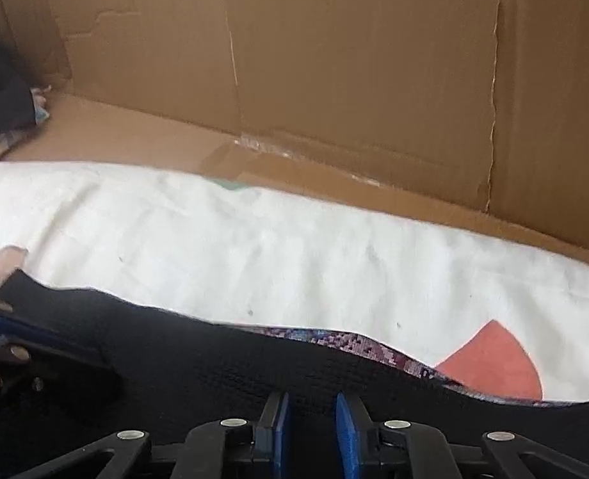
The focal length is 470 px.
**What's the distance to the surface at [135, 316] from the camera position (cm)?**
17 cm

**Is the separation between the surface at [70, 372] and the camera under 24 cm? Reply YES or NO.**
YES

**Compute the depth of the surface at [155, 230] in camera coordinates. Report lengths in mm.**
285 mm

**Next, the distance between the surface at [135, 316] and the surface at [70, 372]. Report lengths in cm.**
3 cm

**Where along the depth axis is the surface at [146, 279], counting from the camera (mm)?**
255 mm

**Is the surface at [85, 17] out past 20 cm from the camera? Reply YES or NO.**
YES

